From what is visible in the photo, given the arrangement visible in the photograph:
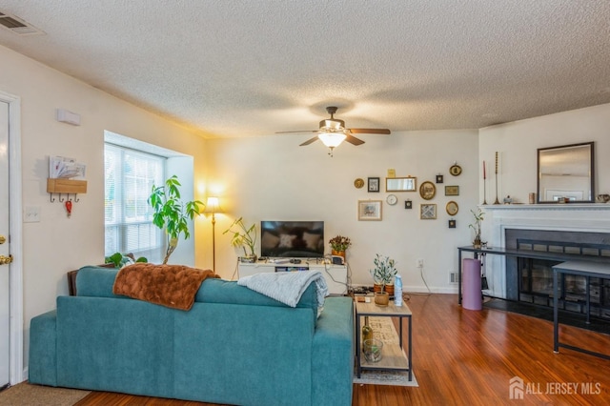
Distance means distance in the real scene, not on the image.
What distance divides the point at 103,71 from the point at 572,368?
4664 mm

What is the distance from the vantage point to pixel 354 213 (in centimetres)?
519

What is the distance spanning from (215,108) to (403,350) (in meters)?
3.26

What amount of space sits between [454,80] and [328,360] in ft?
8.60

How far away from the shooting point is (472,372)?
8.62 ft

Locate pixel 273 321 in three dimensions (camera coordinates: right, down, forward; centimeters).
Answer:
(-20, 74, 203)

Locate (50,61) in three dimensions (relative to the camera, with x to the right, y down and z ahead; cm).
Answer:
(-205, -114, 262)

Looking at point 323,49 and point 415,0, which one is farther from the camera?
point 323,49

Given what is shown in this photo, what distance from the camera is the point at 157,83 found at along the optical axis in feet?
10.1

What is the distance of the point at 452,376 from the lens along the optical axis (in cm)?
255

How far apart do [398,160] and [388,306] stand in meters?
2.98

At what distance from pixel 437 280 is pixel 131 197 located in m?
4.58

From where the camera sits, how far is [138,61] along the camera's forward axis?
261cm

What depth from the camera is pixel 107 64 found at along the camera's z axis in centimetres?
267

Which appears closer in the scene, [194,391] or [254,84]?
[194,391]

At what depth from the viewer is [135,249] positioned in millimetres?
4488

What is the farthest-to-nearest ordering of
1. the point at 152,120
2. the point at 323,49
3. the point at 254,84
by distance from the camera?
the point at 152,120 > the point at 254,84 > the point at 323,49

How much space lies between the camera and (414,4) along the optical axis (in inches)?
73.4

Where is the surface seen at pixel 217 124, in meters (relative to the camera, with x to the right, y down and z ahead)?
(-1.24, -1.12, 4.62)

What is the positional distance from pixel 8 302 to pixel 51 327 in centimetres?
45

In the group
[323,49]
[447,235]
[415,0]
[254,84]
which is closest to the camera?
[415,0]

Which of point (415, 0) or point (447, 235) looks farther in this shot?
point (447, 235)

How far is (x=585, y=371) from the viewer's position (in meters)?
2.64
